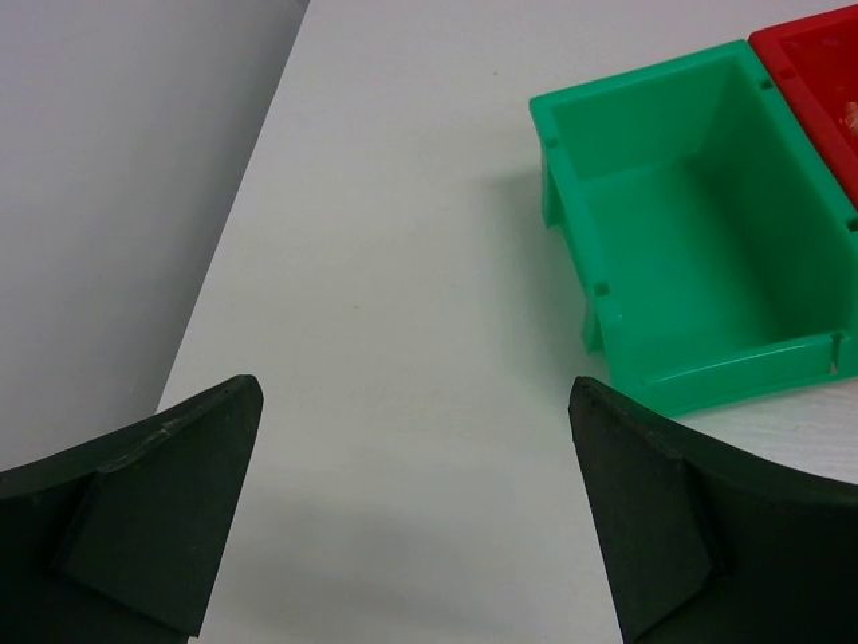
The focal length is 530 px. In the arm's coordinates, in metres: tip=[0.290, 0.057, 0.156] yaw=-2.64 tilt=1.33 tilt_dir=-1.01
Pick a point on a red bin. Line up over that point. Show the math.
Red bin: at (819, 54)
Where the gripper would land: (483, 479)
Error right in the image ≈ 0.199 m
Error up in the image ≈ 0.205 m
Image right, in the arm's axes = (cos(yaw), sin(yaw)) = (cos(-2.64), sin(-2.64)) = (-0.877, -0.481)
Image up, in the arm's axes = (-sin(yaw), cos(yaw)) = (0.481, -0.877)
Move = error right * image right + error up * image up = 0.199 * (-0.877, -0.481) + 0.205 * (0.481, -0.877) = (-0.076, -0.276) m
Goal = tip + move = (0.290, 0.057) + (-0.076, -0.276) = (0.214, -0.219) m
Length of the move = sqrt((-0.076)^2 + (-0.276)^2) = 0.286 m
Lined up already (within 0.02 m)? 0.286 >= 0.02, so no
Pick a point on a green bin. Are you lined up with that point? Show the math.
Green bin: at (697, 255)
Where the gripper would land: (483, 479)
Error right in the image ≈ 0.134 m
Error up in the image ≈ 0.124 m
Image right, in the arm's axes = (cos(yaw), sin(yaw)) = (cos(-2.64), sin(-2.64)) = (-0.877, -0.481)
Image up, in the arm's axes = (-sin(yaw), cos(yaw)) = (0.481, -0.877)
Move = error right * image right + error up * image up = 0.134 * (-0.877, -0.481) + 0.124 * (0.481, -0.877) = (-0.058, -0.173) m
Goal = tip + move = (0.290, 0.057) + (-0.058, -0.173) = (0.232, -0.116) m
Length of the move = sqrt((-0.058)^2 + (-0.173)^2) = 0.182 m
Lined up (within 0.02 m)? 0.182 >= 0.02, so no
